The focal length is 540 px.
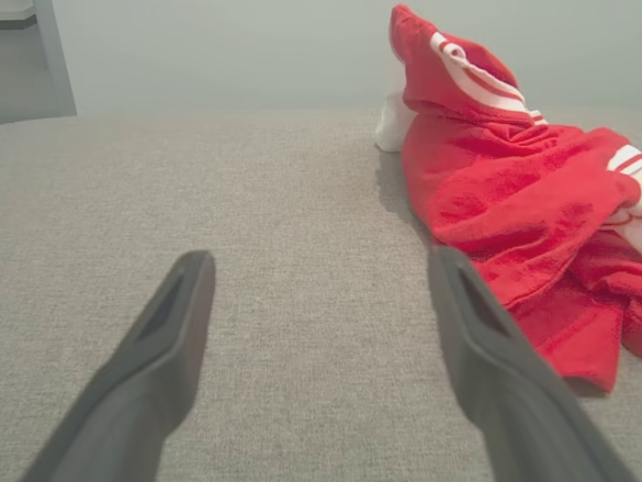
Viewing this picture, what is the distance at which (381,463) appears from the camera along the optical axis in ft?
0.698

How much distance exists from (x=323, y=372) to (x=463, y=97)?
16.9 centimetres

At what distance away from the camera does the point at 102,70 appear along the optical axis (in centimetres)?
81.7

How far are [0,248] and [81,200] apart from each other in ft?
0.204

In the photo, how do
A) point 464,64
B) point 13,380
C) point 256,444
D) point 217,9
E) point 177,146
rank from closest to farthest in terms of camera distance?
point 256,444, point 13,380, point 464,64, point 177,146, point 217,9

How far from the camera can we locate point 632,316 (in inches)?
9.61

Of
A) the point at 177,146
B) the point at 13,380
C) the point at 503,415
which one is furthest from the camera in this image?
the point at 177,146

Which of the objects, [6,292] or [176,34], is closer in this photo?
[6,292]

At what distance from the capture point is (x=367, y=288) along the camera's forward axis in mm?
283

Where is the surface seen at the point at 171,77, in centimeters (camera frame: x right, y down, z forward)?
(-23.0, -25.1, 82.3)

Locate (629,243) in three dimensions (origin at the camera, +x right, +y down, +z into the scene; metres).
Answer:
(0.153, 0.001, 0.265)

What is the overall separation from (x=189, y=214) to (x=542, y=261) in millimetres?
211

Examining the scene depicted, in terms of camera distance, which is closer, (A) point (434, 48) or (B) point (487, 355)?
(B) point (487, 355)

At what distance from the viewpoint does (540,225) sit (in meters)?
0.240

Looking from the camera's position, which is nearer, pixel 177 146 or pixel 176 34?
pixel 177 146

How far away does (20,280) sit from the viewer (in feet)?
0.967

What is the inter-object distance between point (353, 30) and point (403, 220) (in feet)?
1.776

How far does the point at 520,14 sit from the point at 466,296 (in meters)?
0.811

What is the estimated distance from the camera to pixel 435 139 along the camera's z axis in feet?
1.069

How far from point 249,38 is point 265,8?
50mm

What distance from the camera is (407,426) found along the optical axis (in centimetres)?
22.4

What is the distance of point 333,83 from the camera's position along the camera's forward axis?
831 mm

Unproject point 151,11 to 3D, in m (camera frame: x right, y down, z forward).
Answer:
(-0.245, -0.332, 0.769)
